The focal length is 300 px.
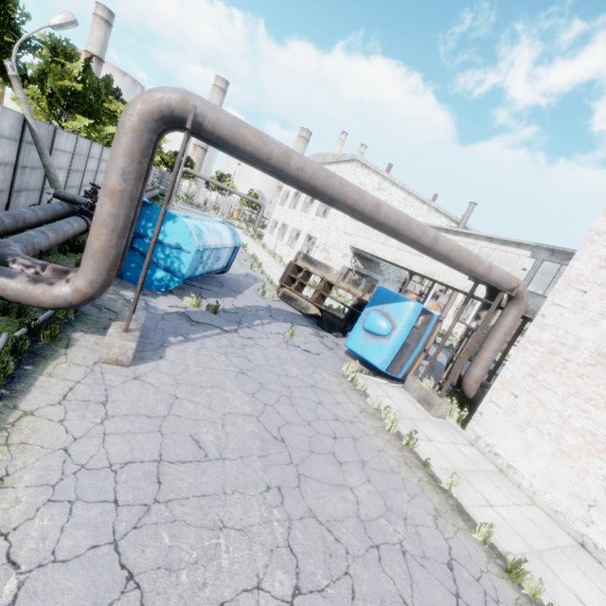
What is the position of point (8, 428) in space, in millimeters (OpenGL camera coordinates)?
(-3993, -1698, -4102)

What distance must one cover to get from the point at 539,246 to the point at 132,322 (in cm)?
1624

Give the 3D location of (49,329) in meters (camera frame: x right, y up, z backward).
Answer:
(-4.95, -0.53, -5.92)

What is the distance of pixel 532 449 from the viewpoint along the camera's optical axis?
8.47 meters

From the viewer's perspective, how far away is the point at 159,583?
3.23 meters

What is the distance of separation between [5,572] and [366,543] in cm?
442

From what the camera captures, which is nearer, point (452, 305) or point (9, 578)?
point (9, 578)

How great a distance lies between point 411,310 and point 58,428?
33.0 feet

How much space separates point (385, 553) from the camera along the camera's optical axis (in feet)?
15.5

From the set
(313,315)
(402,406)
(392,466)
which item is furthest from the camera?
(313,315)

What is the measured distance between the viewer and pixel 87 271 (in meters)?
5.57

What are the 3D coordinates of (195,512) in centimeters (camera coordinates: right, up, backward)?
(-145, -283, -409)

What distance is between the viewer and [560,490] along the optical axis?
774 centimetres

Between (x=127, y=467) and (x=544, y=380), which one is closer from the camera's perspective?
(x=127, y=467)

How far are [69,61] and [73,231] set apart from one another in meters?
18.6

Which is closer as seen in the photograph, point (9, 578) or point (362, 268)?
point (9, 578)

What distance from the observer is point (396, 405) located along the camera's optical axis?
1009cm

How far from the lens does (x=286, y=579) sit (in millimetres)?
3779

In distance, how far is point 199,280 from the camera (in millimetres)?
13898

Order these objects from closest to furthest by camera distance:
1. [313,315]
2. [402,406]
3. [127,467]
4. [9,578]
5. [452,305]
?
[9,578]
[127,467]
[402,406]
[313,315]
[452,305]

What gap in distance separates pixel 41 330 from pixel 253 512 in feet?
16.7

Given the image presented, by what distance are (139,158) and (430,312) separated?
10.4 m

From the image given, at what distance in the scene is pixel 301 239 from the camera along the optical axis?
102 feet
